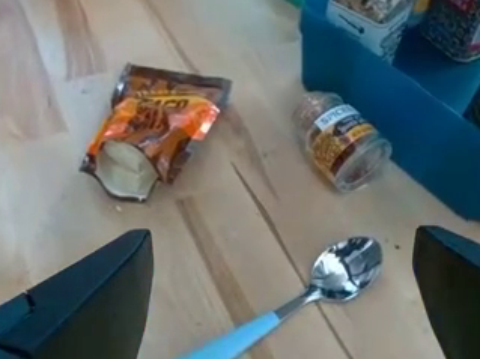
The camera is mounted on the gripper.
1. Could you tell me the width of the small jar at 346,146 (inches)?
1.5
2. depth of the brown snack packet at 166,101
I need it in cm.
32.8
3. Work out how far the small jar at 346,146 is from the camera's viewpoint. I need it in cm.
28.2
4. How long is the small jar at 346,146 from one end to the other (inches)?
2.6
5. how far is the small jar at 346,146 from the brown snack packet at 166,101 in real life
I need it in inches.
4.9
